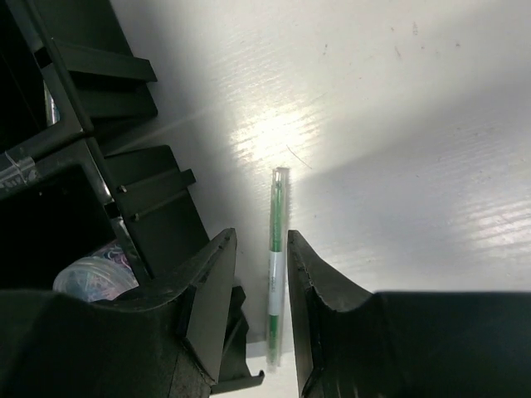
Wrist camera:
### Sighting down the gripper, is the thin green pen located at (278, 249) within 0.03m of that line?
no

### Are the gripper and the tub located at (92, 274) aligned to within 0.05m?
no

### Identify whether the tray located at (158, 200) is left or right of the gripper in the image.
left

### Can you tell how far the tray located at (158, 200) is from the camera? Measure in m.
0.176

### how far forward along the approach axis is the thin green pen located at (278, 249) relative to the finger tips
Measure in m.
0.029

### Project the fingertip-to-tub located at (92, 274) vector onto the approach axis: how long is it? Measure in m.
0.005

